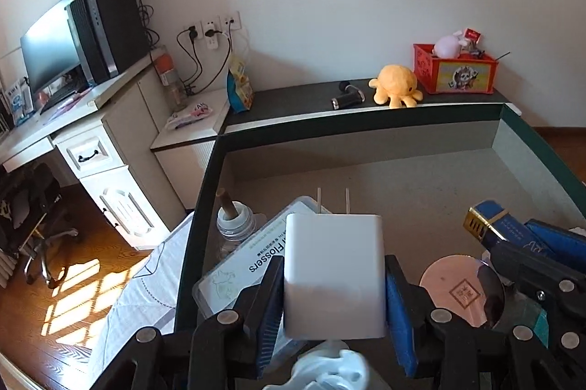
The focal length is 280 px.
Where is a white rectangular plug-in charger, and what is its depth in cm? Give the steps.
Location: (335, 253)
Endpoints: (284, 276), (384, 276)
Size in the image = 384 − 284 = 100 px
Actual size ≈ 3.7 cm
Distance from the camera = focal length × actual size ÷ size in the image = 280 × 3.7 ÷ 100 = 10.4 cm
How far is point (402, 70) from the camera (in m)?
0.92
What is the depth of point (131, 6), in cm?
71.8
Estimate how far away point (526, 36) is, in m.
1.03
